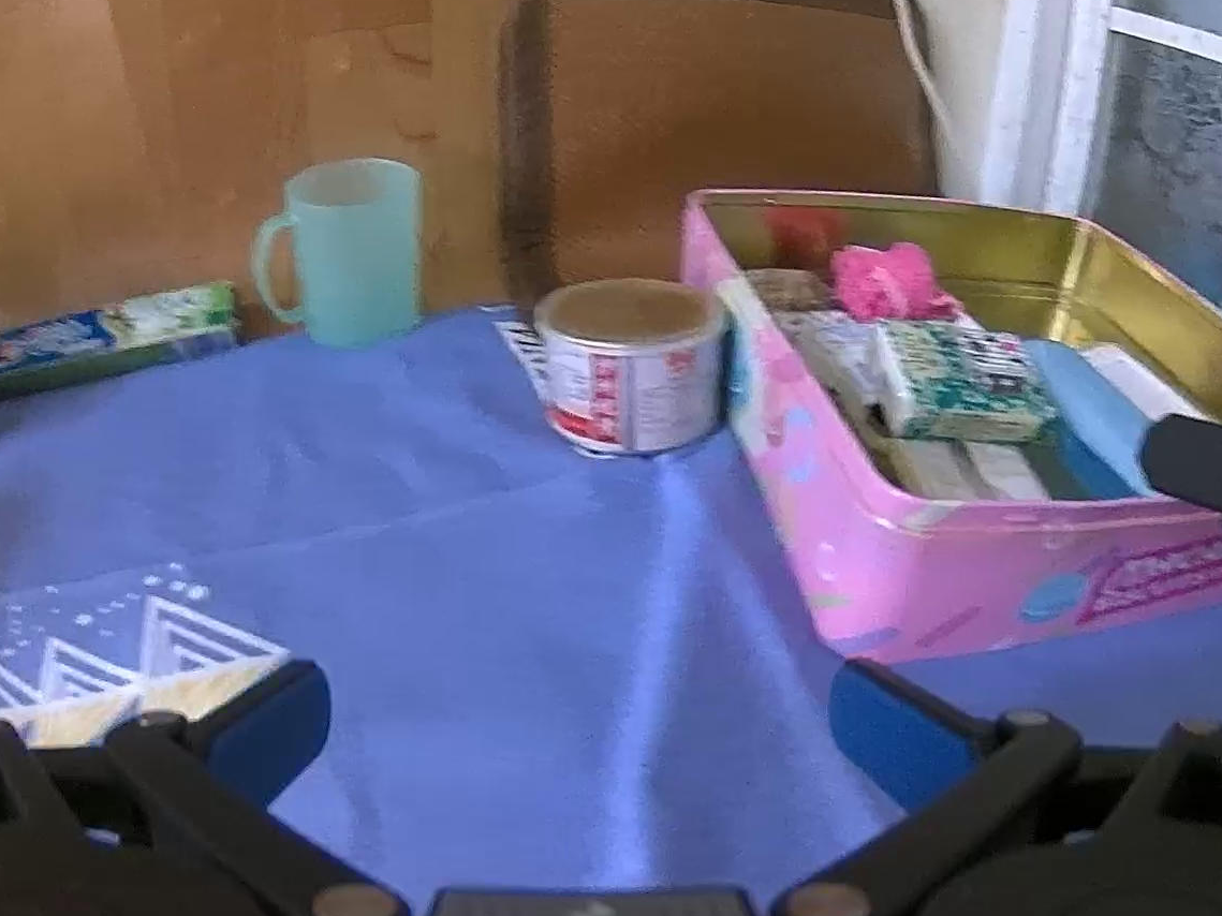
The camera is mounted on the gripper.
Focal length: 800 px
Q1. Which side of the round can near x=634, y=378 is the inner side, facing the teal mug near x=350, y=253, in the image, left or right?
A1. left

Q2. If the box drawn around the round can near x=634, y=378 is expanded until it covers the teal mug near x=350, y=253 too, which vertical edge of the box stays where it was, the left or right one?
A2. right

